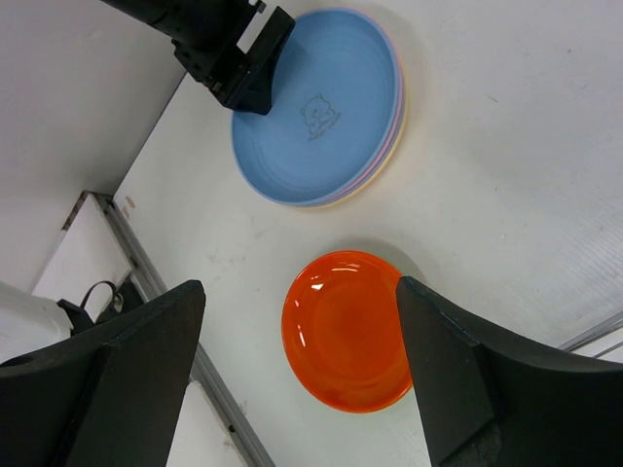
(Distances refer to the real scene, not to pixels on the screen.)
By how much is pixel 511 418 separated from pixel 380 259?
29.5cm

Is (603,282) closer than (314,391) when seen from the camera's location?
Yes

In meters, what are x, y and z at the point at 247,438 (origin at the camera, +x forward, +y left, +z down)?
(0.437, 0.075, 0.231)

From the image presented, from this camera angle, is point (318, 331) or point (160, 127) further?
point (160, 127)

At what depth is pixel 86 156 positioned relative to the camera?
64.1 centimetres

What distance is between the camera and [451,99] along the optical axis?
358mm

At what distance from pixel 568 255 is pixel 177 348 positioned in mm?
300

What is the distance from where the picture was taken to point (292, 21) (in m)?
0.347

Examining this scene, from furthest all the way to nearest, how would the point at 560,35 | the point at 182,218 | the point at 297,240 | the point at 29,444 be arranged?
the point at 182,218 > the point at 297,240 > the point at 560,35 > the point at 29,444

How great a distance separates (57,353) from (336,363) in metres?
0.325

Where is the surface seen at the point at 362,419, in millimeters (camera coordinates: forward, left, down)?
(369, -47, 177)

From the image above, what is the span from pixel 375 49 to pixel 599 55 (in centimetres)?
18.7

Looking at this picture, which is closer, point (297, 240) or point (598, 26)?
point (598, 26)

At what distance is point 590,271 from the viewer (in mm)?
288

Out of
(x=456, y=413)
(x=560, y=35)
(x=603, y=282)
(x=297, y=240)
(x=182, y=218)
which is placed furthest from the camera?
(x=182, y=218)

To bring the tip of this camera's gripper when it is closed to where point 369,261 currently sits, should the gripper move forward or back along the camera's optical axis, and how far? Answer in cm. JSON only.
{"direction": "forward", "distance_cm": 21.3}

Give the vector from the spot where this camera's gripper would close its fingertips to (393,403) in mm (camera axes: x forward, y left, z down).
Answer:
(186, -76, 127)

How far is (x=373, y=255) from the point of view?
36.3cm

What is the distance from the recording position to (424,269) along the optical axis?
1.161ft

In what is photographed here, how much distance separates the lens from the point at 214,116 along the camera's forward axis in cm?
52.5

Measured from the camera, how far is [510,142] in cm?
32.7

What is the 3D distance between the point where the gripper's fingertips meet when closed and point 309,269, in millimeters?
245

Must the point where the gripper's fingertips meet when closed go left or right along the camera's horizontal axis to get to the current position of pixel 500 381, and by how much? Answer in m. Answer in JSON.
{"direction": "right", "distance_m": 0.038}

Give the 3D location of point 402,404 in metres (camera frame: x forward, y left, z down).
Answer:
(0.351, -0.082, 0.154)

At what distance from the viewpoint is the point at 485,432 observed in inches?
2.93

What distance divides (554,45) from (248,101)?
0.918 feet

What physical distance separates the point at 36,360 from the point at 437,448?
0.099 meters
